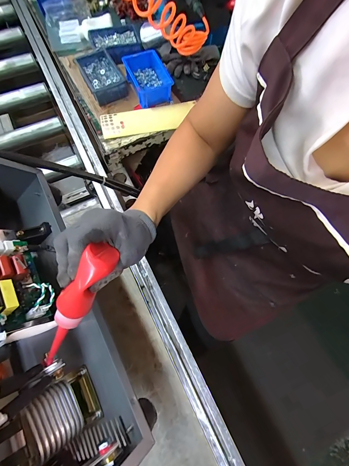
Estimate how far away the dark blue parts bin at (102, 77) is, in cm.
65.0
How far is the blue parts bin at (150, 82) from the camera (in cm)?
64.4
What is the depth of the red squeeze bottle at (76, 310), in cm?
24.9
